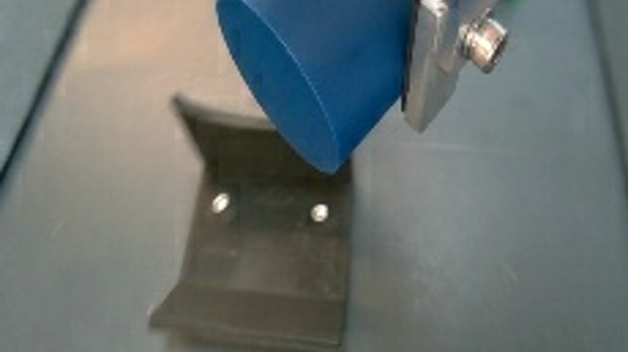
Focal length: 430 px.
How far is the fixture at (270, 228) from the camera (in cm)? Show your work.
Physical size ≈ 11.7 cm
Opposite edges: (192, 219), (346, 237)
Size in the image = √((346 − 192)² + (237 − 219)²) = 155 px
Distance = focal length × physical size / size in the image = 430 × 11.7 / 155 = 32.5 cm
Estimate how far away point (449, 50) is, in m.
0.110
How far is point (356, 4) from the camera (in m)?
0.116
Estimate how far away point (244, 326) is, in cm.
26.2
